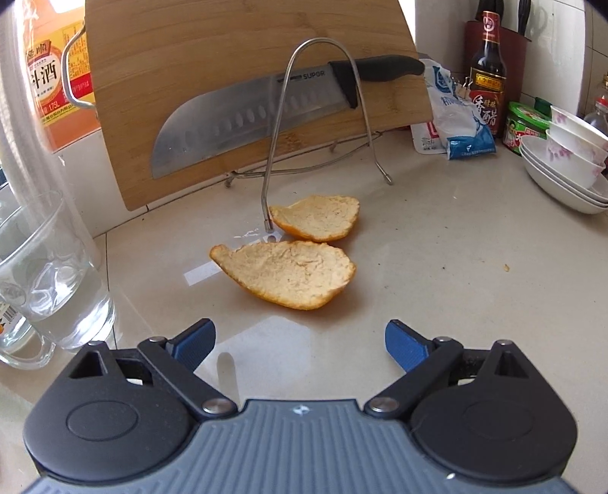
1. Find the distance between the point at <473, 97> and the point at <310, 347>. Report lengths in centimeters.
roughly 47.6 cm
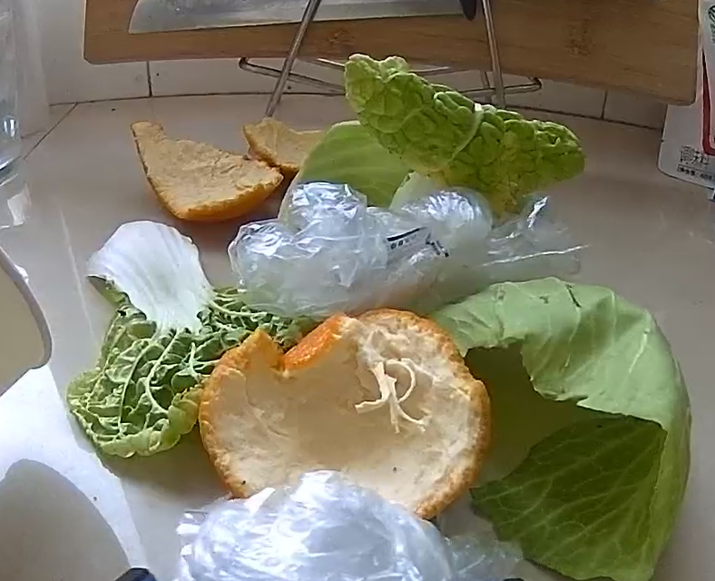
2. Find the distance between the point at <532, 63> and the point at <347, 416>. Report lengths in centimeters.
roughly 26.7 cm
